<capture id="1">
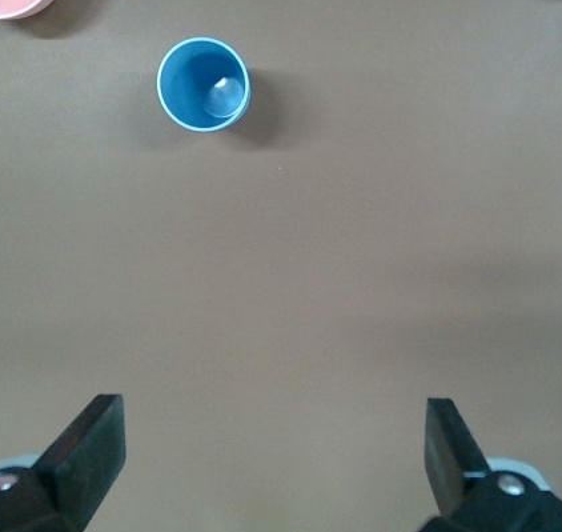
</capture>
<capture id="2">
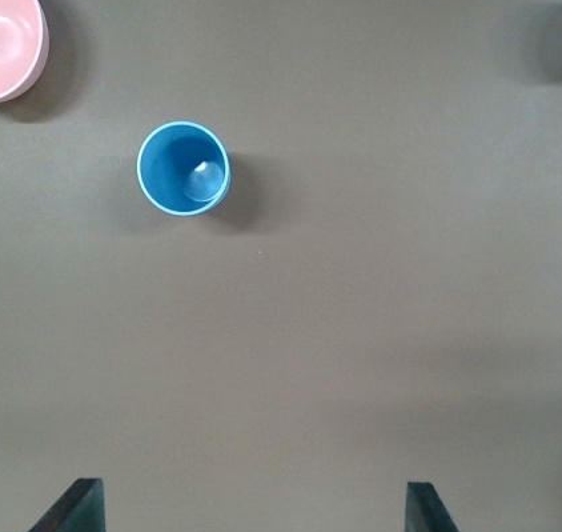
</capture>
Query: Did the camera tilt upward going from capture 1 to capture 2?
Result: yes
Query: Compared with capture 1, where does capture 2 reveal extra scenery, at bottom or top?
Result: top
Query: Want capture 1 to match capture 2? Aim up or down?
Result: up
